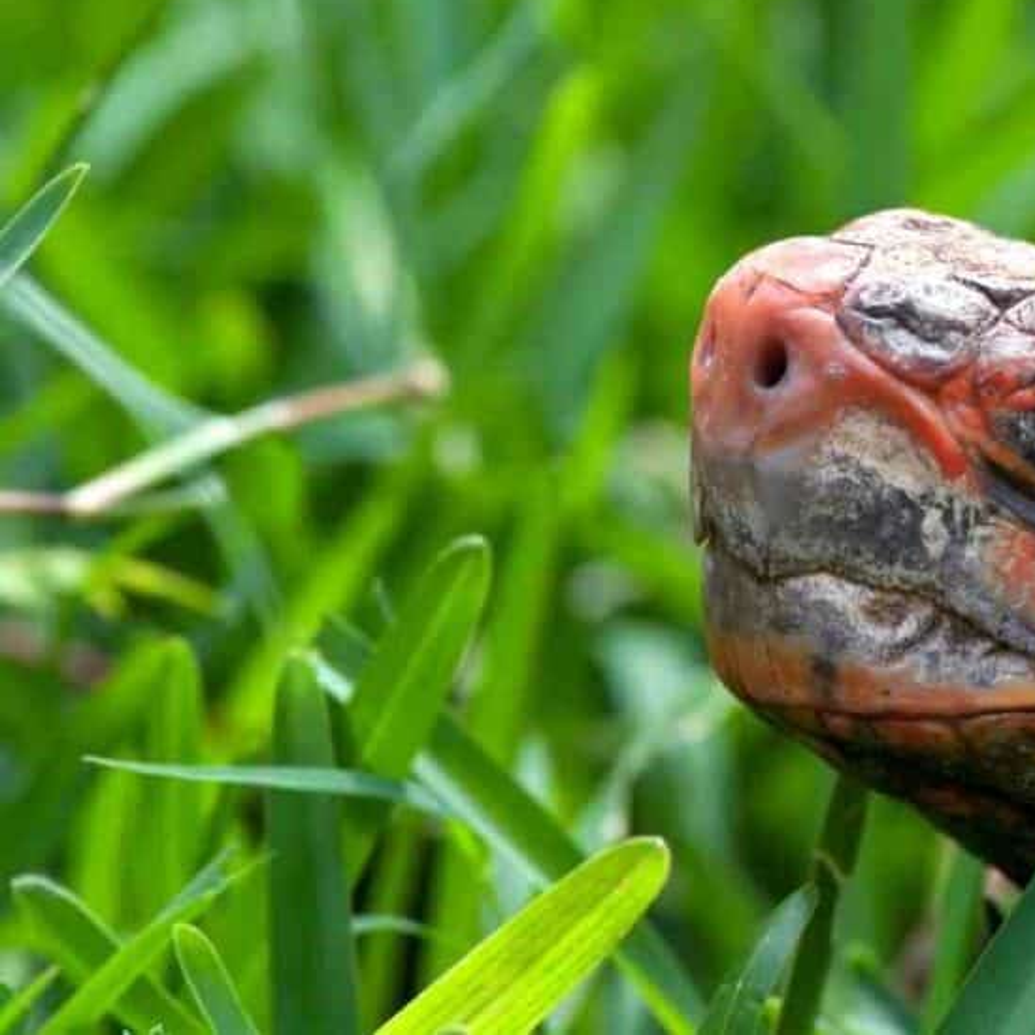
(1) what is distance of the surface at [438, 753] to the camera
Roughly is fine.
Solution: 28 cm
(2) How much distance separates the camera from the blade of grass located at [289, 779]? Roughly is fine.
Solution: 26 cm
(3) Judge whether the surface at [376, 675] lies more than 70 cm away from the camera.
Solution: No
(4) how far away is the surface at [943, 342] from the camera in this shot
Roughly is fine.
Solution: 26 cm
